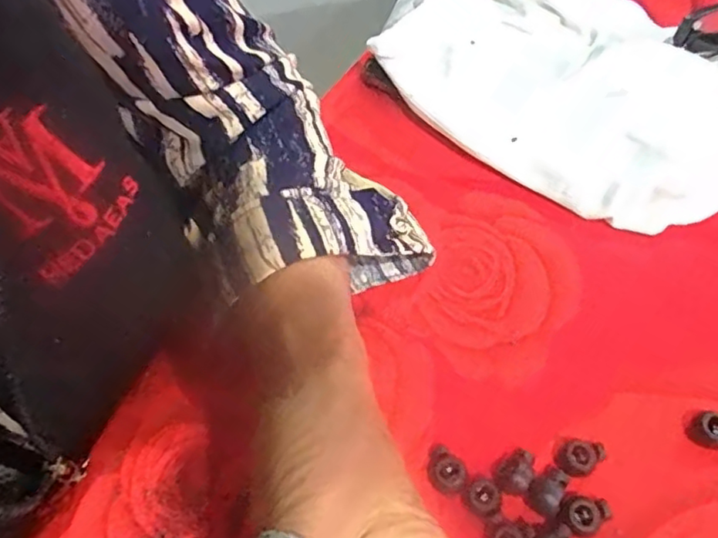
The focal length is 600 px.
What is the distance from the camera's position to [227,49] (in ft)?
0.932

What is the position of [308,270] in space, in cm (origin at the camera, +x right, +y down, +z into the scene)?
(-2.2, 0.1, 26.1)

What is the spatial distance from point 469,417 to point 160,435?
14.0cm

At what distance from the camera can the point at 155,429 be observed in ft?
0.907

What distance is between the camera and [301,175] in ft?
0.953

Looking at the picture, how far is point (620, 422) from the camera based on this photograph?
26.3 cm

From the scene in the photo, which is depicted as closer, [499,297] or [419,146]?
[499,297]

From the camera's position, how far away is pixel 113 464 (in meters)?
0.268

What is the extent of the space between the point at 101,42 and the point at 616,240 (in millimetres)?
260

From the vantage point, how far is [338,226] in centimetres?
27.6

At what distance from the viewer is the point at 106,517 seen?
10.14 inches

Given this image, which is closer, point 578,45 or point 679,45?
point 679,45

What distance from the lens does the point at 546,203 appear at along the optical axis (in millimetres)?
330

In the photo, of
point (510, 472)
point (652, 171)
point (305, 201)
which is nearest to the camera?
point (510, 472)

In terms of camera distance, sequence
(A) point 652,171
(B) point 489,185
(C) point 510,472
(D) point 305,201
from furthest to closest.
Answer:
(B) point 489,185
(A) point 652,171
(D) point 305,201
(C) point 510,472

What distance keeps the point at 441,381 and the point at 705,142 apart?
0.192 m

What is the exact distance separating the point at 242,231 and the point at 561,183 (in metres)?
0.174

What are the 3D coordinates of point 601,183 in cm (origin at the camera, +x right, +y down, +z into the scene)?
(13.1, -4.6, 31.7)

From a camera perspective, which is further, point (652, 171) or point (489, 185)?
point (489, 185)

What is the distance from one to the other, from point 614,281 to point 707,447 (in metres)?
0.088

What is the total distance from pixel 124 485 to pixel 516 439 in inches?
6.77

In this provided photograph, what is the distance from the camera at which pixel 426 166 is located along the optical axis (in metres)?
0.353

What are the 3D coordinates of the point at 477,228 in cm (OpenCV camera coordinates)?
(6.6, -2.2, 32.8)
